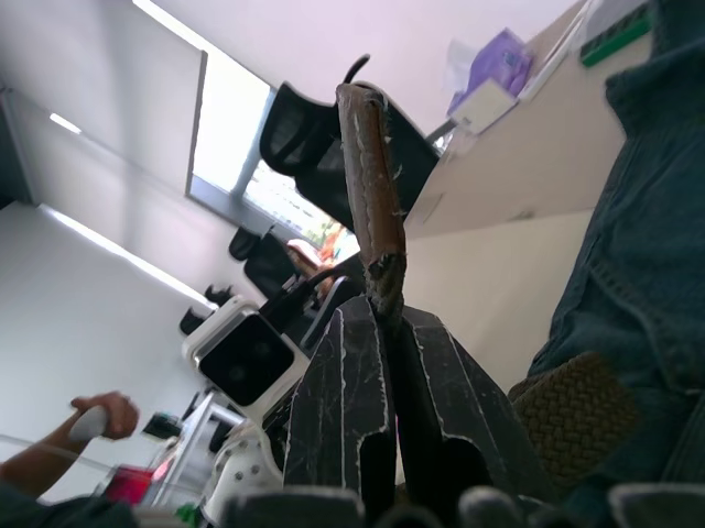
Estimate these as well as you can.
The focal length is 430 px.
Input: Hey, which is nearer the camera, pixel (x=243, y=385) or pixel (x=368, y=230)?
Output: pixel (x=368, y=230)
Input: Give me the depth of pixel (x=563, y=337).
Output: 28.3 centimeters
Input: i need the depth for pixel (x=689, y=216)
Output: 25.5 centimeters
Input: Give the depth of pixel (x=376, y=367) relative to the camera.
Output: 6.6 centimeters
